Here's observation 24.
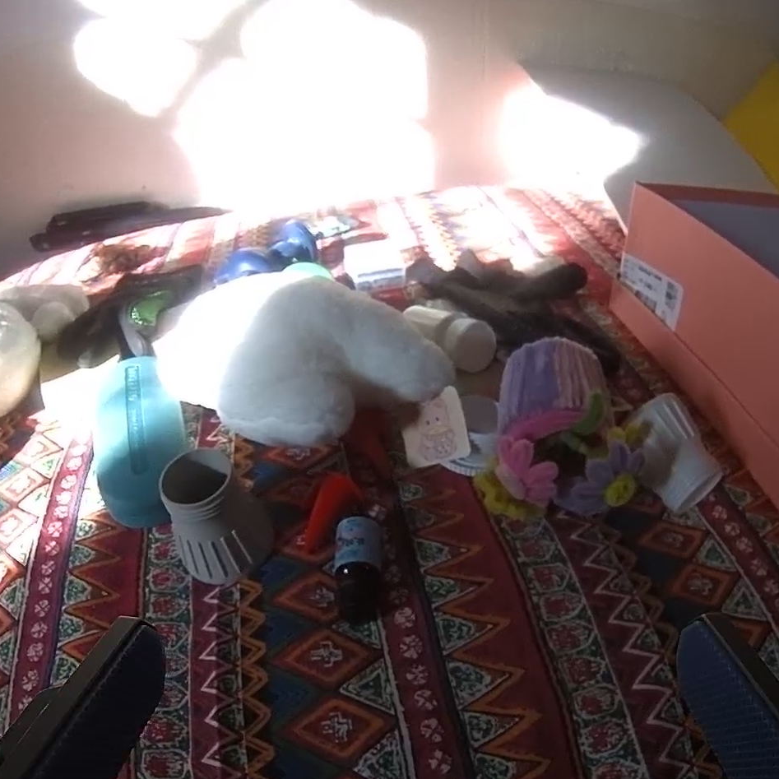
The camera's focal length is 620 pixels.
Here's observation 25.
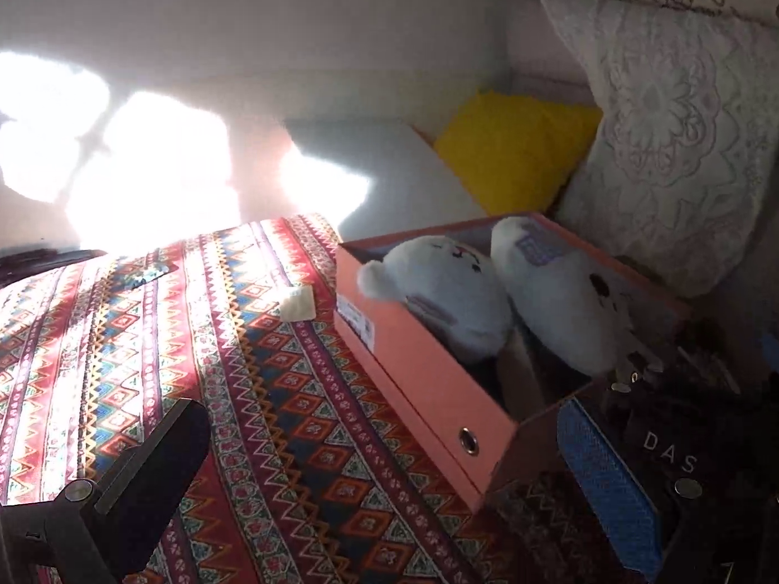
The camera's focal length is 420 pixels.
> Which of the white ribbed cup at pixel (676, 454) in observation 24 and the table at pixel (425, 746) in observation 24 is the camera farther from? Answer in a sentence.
My answer is the white ribbed cup.
